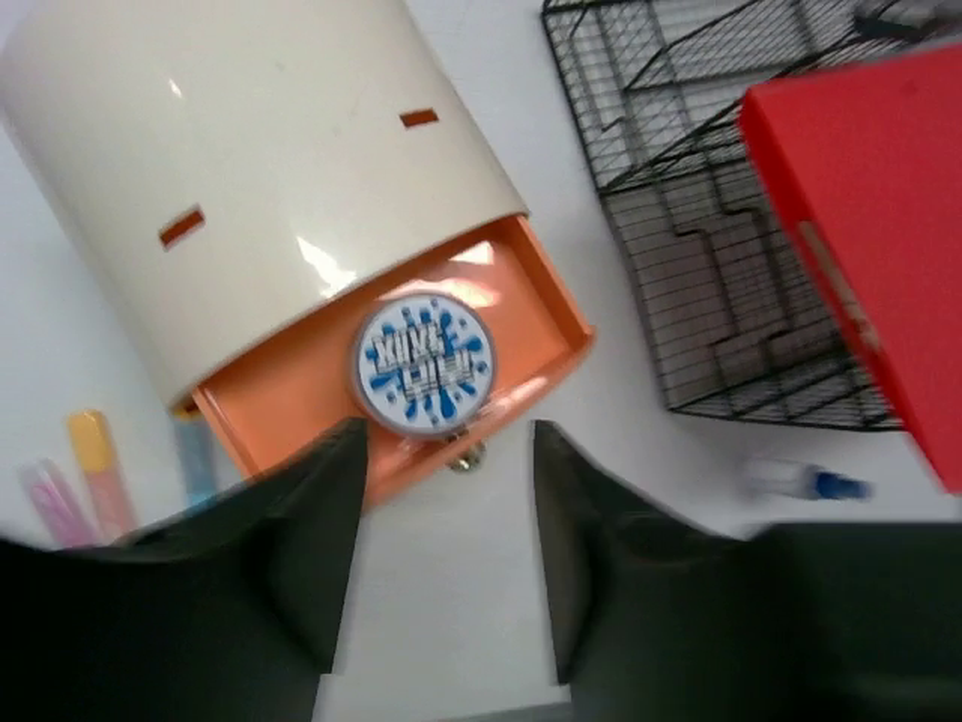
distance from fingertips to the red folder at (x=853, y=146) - 0.327m.
